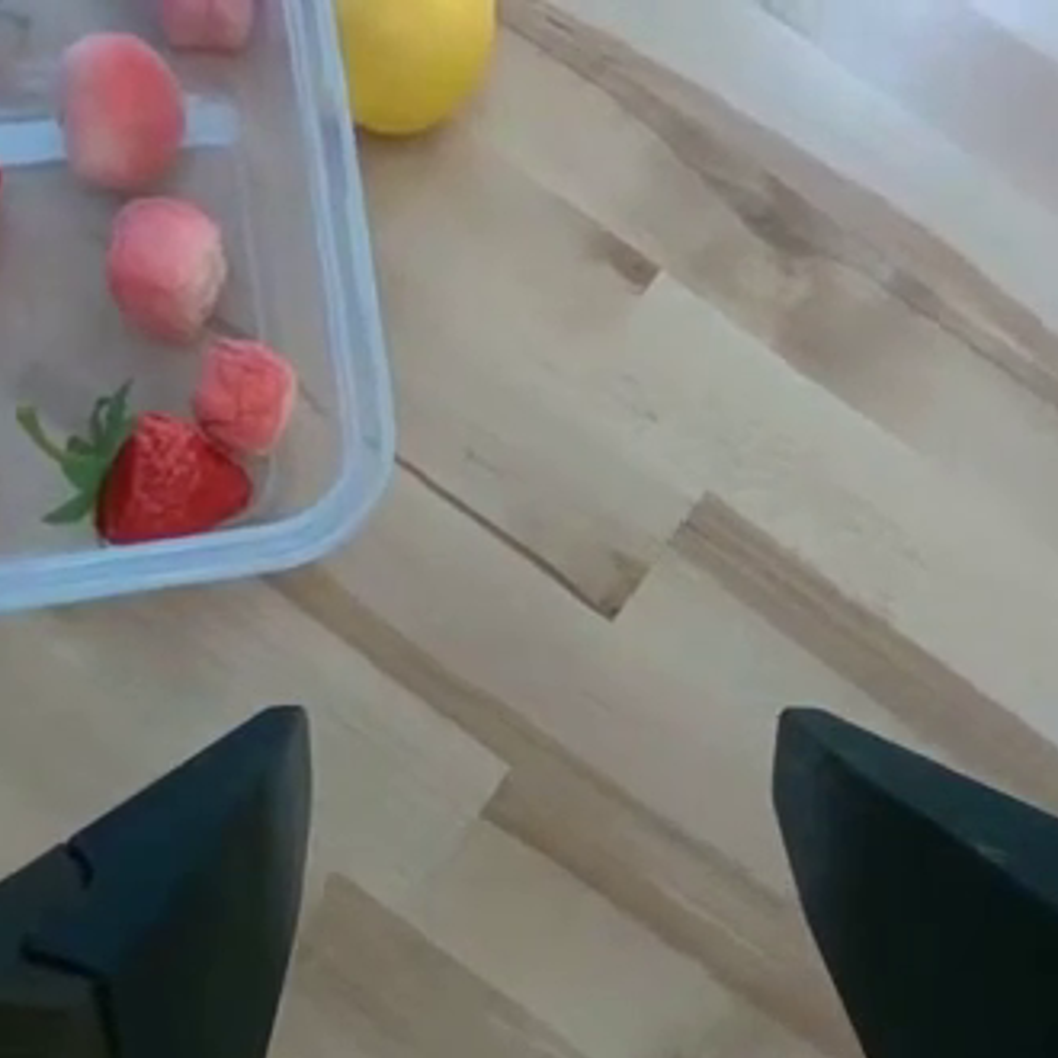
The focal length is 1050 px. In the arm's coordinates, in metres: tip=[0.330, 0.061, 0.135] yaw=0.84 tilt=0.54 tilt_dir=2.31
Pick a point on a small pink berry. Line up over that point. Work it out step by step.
Small pink berry: at (168, 261)
Spot straight below the gripper: (485, 762)
Offset right in the image: about -0.075 m
Offset up in the image: about 0.114 m
Image right, in the arm's axes = (cos(yaw), sin(yaw)) = (cos(0.84), sin(0.84)) = (0.667, 0.745)
Image up, in the arm's axes = (-sin(yaw), cos(yaw)) = (-0.745, 0.667)
Move = offset right * image right + offset up * image up = -0.075 * (0.667, 0.745) + 0.114 * (-0.745, 0.667) = (-0.135, 0.020) m
Goal = tip + move = (0.330, 0.061) + (-0.135, 0.020) = (0.195, 0.081) m
Length of the move = sqrt((-0.135)^2 + 0.020^2) = 0.136 m
Lined up to begin with (within 0.02 m)? 0.136 >= 0.02, so no
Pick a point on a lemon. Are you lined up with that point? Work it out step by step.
Lemon: at (418, 91)
Spot straight below the gripper: (485, 762)
Offset right in the image: about -0.018 m
Offset up in the image: about 0.162 m
Image right, in the arm's axes = (cos(yaw), sin(yaw)) = (cos(0.84), sin(0.84)) = (0.667, 0.745)
Image up, in the arm's axes = (-sin(yaw), cos(yaw)) = (-0.745, 0.667)
Move = offset right * image right + offset up * image up = -0.018 * (0.667, 0.745) + 0.162 * (-0.745, 0.667) = (-0.133, 0.095) m
Goal = tip + move = (0.330, 0.061) + (-0.133, 0.095) = (0.197, 0.156) m
Length of the move = sqrt((-0.133)^2 + 0.095^2) = 0.163 m
Lined up (within 0.02 m)? 0.163 >= 0.02, so no
